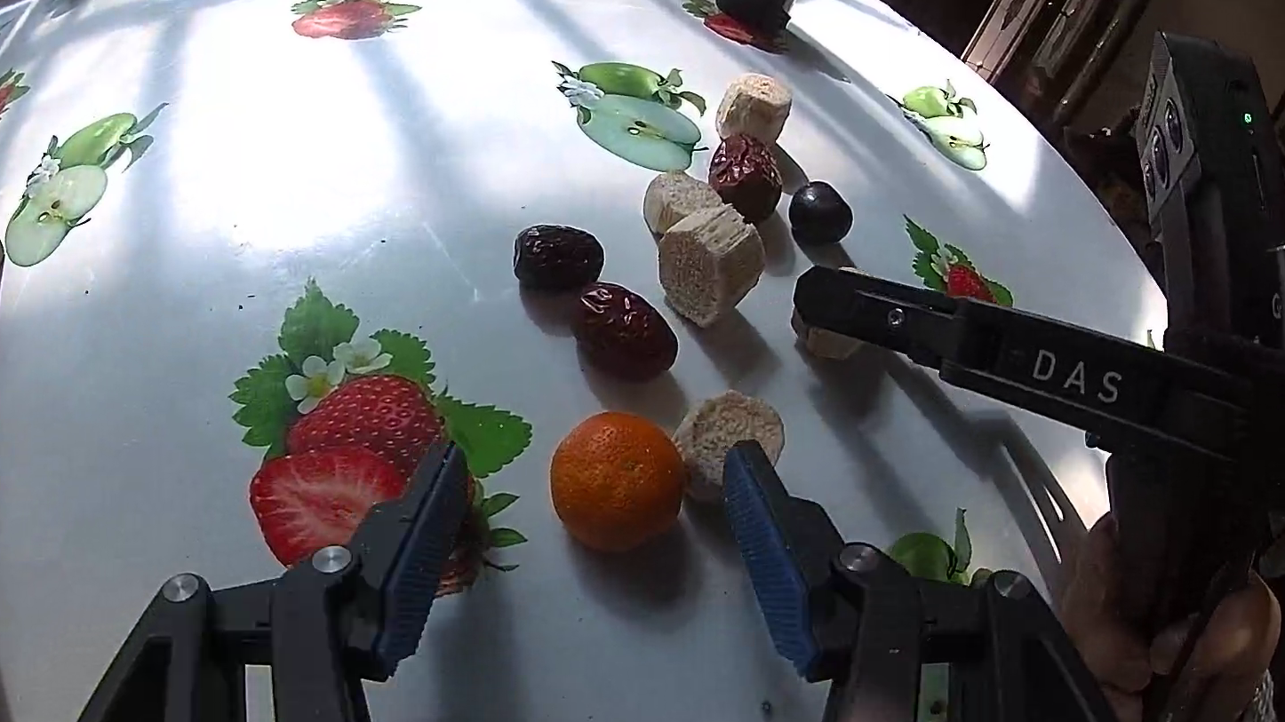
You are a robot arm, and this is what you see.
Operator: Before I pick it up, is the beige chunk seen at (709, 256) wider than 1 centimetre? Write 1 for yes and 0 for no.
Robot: 1
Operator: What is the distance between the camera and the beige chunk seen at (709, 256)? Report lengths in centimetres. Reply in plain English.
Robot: 15.5 centimetres from the camera.
